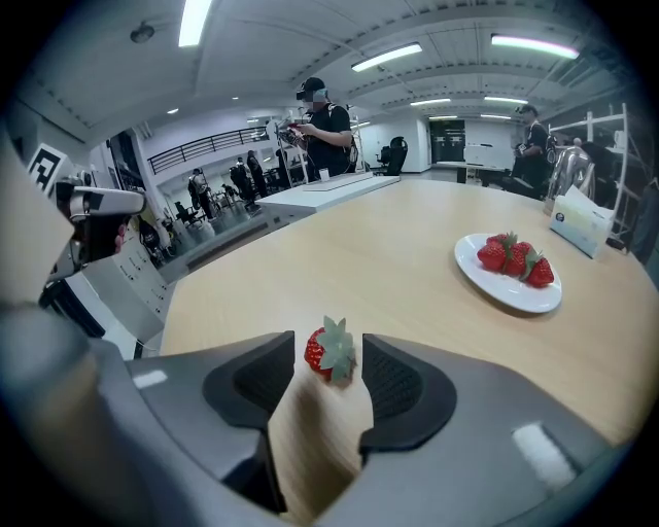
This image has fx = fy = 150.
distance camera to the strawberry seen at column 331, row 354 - 94mm
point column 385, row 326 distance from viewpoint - 127mm
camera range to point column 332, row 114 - 950mm
